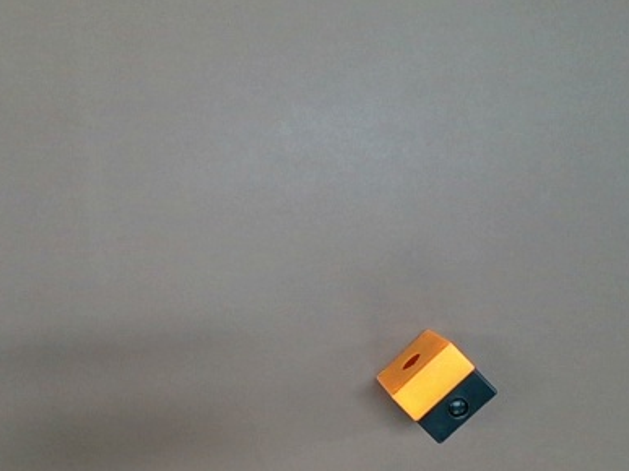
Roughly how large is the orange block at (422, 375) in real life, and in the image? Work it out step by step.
Physical span ≈ 6.8 cm
Endpoints: (397, 401), (452, 346)
Span in the image = √((452 − 397)² + (401 − 346)²) = 78 px
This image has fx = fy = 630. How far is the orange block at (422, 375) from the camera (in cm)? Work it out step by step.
Distance from the camera = focal length × physical span ÷ span in the image = 630 × 6.8 ÷ 78 = 54.9 cm
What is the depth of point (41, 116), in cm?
59.7
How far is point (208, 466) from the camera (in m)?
0.65
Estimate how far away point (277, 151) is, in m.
0.60
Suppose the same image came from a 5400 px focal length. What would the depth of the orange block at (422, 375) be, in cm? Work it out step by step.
Distance from the camera = focal length × physical span ÷ span in the image = 5400 × 6.8 ÷ 78 = 470.8 cm
